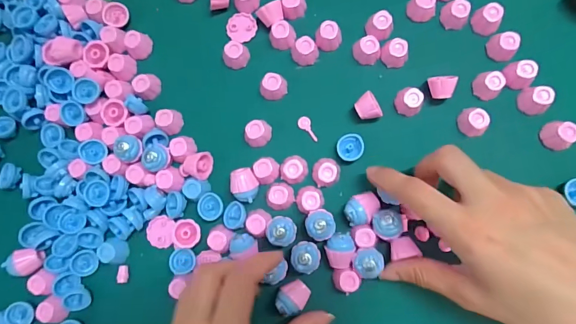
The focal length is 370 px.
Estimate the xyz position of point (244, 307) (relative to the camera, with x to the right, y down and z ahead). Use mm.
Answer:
(-25, 84, 217)

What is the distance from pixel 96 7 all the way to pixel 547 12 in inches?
13.70

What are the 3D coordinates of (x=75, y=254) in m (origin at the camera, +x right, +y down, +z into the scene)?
(-0.157, 0.068, 0.278)

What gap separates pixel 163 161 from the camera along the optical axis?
0.271 m

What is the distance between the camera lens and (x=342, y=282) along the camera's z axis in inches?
10.06

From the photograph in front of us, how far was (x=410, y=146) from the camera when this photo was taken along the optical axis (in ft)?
0.913

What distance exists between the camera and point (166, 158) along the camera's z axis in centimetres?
27.2

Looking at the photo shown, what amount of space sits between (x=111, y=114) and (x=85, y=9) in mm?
91

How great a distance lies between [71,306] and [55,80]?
16.9cm

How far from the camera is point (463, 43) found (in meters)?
0.280

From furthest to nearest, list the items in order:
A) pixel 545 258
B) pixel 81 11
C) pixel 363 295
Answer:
pixel 81 11 > pixel 363 295 > pixel 545 258

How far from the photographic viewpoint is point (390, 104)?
0.278 metres

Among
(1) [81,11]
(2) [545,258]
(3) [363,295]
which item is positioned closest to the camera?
(2) [545,258]

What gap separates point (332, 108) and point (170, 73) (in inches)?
5.20

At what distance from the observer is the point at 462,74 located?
27.8cm

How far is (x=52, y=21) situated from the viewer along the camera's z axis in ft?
0.954

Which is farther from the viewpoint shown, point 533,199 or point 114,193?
point 114,193

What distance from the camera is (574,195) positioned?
255 millimetres

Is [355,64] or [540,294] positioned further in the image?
[355,64]

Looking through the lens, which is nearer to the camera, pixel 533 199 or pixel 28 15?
pixel 533 199

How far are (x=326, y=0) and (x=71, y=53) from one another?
0.200m

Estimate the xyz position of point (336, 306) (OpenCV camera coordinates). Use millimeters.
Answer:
(35, 103, 266)

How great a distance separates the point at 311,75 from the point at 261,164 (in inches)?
3.12
